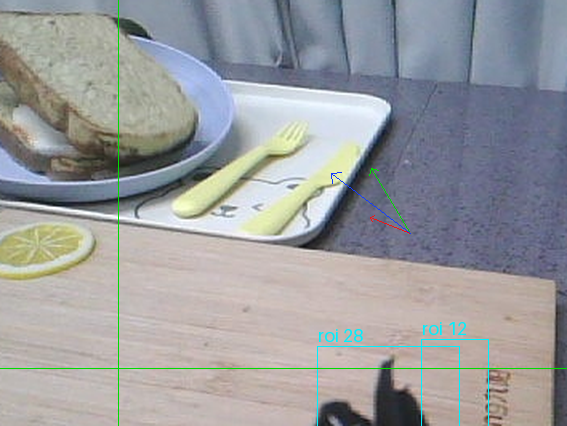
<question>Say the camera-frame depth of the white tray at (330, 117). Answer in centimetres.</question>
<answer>Around 67.0 centimeters</answer>
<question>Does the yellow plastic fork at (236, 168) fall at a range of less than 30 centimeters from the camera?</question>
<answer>Nope</answer>
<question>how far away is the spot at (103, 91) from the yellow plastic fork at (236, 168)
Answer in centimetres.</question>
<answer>Around 10.1 centimeters</answer>
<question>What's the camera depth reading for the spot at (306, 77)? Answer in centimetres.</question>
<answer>Around 78.5 centimeters</answer>
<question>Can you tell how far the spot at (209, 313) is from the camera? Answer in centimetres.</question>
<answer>Around 39.5 centimeters</answer>
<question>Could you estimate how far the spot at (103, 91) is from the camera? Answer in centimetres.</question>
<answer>Around 54.6 centimeters</answer>
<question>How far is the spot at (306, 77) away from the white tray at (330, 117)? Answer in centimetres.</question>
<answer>Around 12.8 centimeters</answer>
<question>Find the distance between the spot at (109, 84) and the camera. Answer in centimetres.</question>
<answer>Around 55.6 centimeters</answer>
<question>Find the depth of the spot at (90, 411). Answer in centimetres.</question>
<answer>Around 33.5 centimeters</answer>
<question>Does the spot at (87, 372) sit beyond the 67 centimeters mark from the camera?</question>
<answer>Nope</answer>
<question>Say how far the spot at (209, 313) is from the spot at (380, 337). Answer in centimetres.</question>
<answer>Around 8.7 centimeters</answer>
